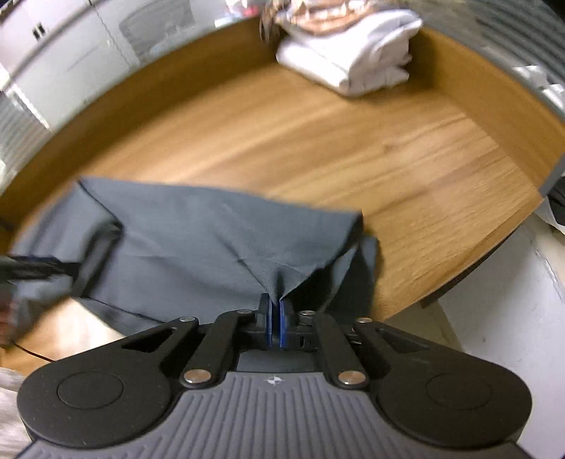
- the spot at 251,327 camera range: 0.095 m.
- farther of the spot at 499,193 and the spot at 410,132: The spot at 410,132.
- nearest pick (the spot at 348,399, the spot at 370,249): The spot at 348,399.
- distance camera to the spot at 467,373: 0.051 m.
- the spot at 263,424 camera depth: 0.043 m.
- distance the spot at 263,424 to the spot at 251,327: 0.053 m.
